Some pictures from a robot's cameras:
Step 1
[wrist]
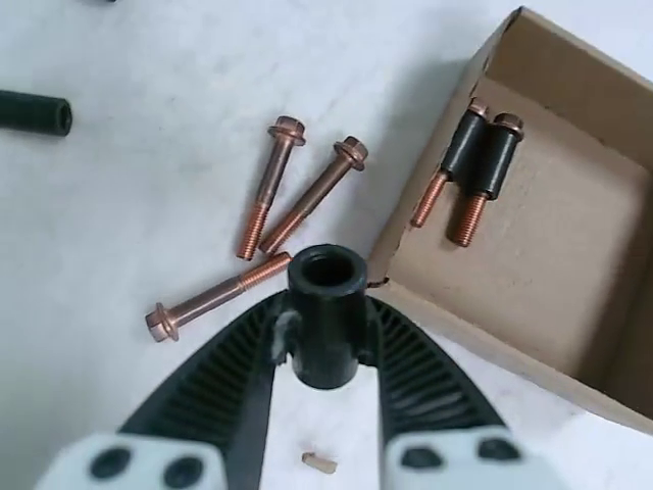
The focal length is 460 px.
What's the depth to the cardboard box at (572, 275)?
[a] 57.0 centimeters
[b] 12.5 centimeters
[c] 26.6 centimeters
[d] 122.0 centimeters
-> [c] 26.6 centimeters
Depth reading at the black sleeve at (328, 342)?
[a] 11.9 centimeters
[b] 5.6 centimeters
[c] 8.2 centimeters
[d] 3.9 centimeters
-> [a] 11.9 centimeters
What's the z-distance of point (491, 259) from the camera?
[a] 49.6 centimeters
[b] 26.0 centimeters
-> [b] 26.0 centimeters
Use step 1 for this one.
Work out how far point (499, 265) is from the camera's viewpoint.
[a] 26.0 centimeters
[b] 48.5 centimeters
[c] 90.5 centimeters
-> [a] 26.0 centimeters
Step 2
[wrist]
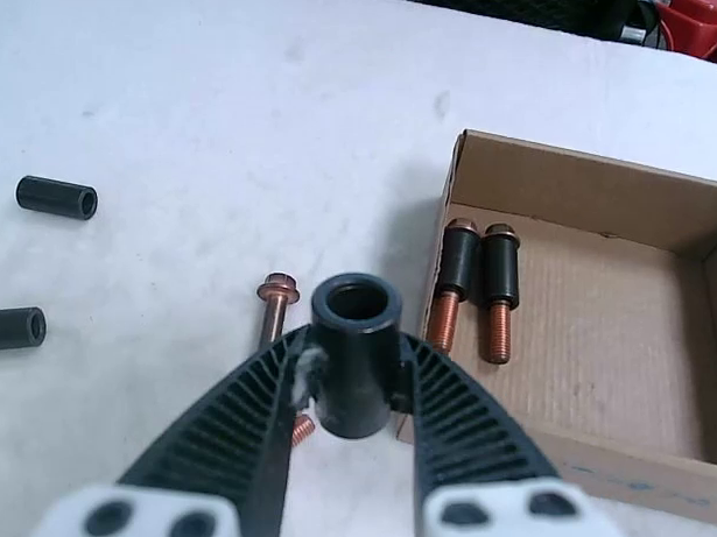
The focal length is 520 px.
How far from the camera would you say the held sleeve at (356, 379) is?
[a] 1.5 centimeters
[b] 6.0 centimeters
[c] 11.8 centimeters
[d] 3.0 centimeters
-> [c] 11.8 centimeters
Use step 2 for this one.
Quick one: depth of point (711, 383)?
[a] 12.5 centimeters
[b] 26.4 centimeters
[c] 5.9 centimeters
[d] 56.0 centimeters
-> [b] 26.4 centimeters
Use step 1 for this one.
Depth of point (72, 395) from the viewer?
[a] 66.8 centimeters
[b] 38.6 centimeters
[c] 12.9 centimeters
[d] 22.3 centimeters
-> [d] 22.3 centimeters
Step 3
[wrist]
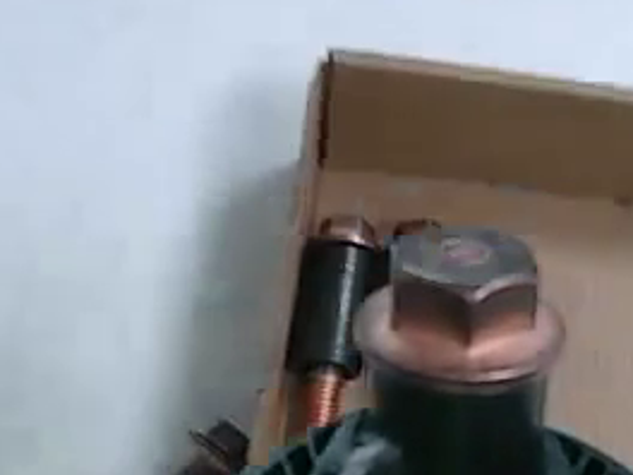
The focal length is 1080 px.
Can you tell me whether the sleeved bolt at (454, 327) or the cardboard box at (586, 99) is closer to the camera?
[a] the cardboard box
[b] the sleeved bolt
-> [b] the sleeved bolt
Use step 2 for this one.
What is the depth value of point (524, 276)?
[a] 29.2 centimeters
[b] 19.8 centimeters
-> [a] 29.2 centimeters
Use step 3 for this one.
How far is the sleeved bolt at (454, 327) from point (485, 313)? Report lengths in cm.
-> 0.4 centimeters.
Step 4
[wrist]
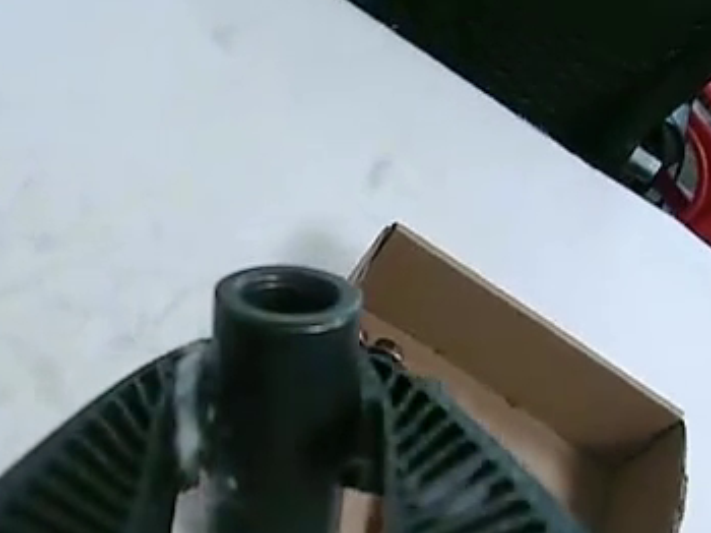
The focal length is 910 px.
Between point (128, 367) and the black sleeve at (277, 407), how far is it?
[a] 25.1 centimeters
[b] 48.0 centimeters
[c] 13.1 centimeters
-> [a] 25.1 centimeters
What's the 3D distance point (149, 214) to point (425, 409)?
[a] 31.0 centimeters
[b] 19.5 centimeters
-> [a] 31.0 centimeters
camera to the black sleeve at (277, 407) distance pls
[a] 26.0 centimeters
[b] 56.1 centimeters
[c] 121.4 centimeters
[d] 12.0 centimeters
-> [d] 12.0 centimeters
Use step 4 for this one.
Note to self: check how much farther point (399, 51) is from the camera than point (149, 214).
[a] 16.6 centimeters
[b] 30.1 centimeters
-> [a] 16.6 centimeters
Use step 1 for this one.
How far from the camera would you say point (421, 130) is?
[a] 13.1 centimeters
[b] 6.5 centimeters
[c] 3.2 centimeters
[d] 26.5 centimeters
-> [d] 26.5 centimeters
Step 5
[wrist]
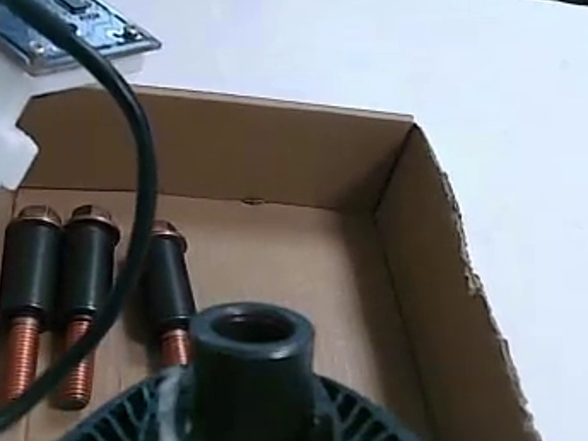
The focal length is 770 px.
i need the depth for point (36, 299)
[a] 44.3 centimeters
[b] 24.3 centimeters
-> [b] 24.3 centimeters
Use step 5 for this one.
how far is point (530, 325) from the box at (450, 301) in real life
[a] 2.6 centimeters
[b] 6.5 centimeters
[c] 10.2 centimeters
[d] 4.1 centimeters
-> [b] 6.5 centimeters
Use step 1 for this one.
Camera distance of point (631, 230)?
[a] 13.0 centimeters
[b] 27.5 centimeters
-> [b] 27.5 centimeters
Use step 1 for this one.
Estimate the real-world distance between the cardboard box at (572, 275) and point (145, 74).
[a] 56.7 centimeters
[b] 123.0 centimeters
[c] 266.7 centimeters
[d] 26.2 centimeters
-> [d] 26.2 centimeters
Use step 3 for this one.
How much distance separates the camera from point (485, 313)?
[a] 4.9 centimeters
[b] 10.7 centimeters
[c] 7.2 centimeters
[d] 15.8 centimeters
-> [b] 10.7 centimeters
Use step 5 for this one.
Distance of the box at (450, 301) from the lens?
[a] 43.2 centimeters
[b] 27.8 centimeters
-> [b] 27.8 centimeters
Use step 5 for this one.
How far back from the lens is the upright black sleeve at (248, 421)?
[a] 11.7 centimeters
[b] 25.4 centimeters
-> [a] 11.7 centimeters
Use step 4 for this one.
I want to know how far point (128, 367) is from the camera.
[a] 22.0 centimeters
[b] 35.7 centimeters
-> [b] 35.7 centimeters
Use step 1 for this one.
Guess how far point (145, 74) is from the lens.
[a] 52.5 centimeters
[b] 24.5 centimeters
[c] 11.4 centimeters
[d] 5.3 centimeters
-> [b] 24.5 centimeters
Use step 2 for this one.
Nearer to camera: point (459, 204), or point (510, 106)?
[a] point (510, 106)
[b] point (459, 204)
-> [b] point (459, 204)
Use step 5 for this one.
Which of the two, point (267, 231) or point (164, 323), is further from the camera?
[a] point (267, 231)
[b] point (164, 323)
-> [a] point (267, 231)
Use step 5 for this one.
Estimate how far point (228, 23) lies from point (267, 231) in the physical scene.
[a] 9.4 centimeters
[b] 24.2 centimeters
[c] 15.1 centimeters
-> [c] 15.1 centimeters
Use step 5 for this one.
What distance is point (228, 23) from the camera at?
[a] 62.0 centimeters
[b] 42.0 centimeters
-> [b] 42.0 centimeters
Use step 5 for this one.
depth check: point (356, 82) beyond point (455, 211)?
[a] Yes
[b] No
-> [a] Yes
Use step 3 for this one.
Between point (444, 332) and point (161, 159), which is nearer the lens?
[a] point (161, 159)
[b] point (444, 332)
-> [b] point (444, 332)
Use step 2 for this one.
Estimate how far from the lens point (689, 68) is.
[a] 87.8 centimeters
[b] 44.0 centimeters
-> [b] 44.0 centimeters
